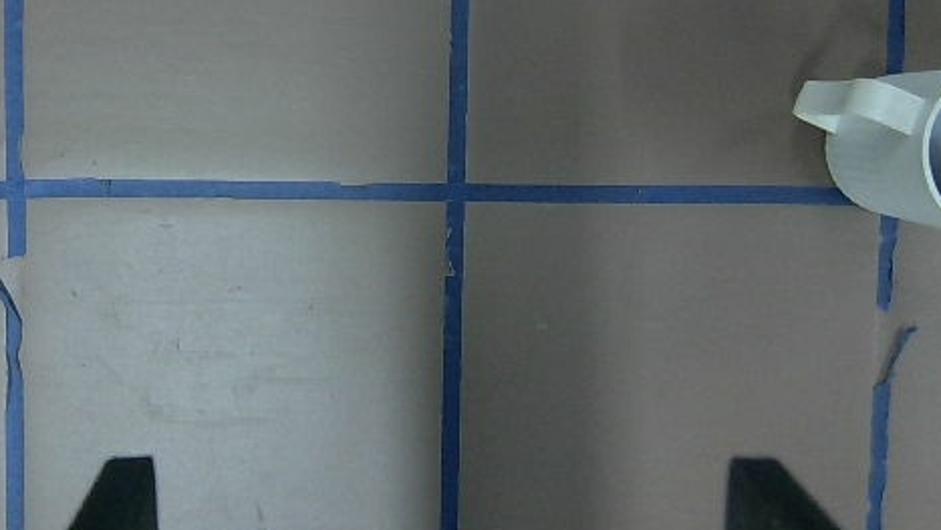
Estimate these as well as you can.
**For alignment with the cup seen at <913, 140>, is a rightward move of the end effector required?**
yes

**What's the distance to the cup seen at <913, 140> from the camera position? Write numbers in words.**
forty-two centimetres

